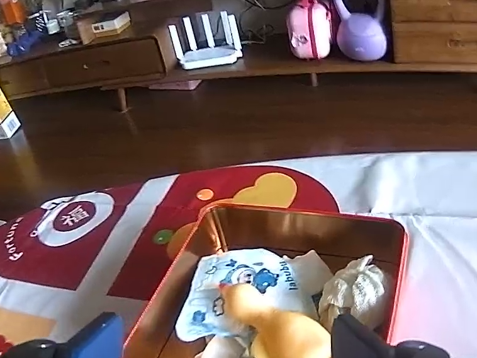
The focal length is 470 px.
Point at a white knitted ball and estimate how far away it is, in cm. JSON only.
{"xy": [356, 287], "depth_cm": 32.7}
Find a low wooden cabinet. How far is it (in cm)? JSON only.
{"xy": [460, 29], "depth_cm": 130.8}
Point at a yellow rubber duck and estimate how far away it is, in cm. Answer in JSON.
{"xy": [290, 334], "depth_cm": 31.4}
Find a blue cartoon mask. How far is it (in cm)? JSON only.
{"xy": [206, 310], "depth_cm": 37.7}
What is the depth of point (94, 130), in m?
1.888
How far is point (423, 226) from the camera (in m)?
0.438
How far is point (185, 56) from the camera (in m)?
1.777
